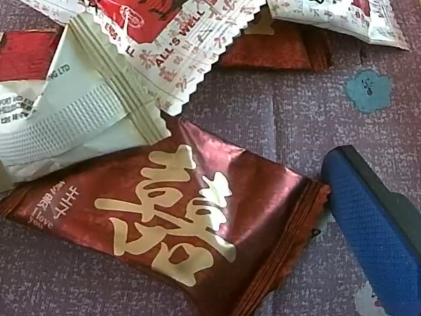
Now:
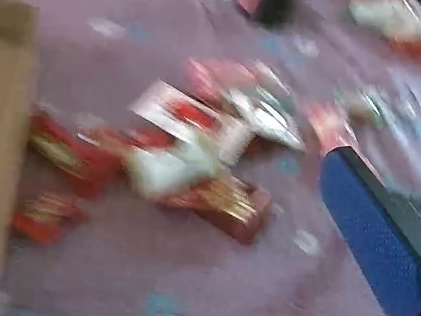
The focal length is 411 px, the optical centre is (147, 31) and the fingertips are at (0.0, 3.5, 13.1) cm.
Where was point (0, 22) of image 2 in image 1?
out of view
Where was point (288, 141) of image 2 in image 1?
[361, 28]
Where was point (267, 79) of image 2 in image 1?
out of view
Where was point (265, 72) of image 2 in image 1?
out of view
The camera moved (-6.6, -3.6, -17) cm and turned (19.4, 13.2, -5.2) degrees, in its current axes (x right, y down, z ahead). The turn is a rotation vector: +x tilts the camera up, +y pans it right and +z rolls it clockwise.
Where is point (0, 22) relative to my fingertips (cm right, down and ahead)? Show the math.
Match in image 1: out of view, so can't triangulate
Estimated depth ≈ 32.9 cm
Right of the camera ≈ -12.3 cm
Down from the camera ≈ -0.7 cm
From the fingertips = (right, down, depth) − fingertips = (-12.3, -0.7, 32.9) − (0.0, 3.5, 13.1) = (-12.3, -4.2, 19.8) cm
Between the fingers? no
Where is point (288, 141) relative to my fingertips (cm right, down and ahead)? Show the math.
Match in image 1: (361, 28)
Lens distortion: too large to triangulate
Estimated depth ≈ 30.8 cm
Right of the camera ≈ 11.3 cm
Down from the camera ≈ 8.8 cm
From the fingertips = (right, down, depth) − fingertips = (11.3, 8.8, 30.8) − (0.0, 3.5, 13.1) = (11.3, 5.3, 17.7) cm
Between the fingers? no
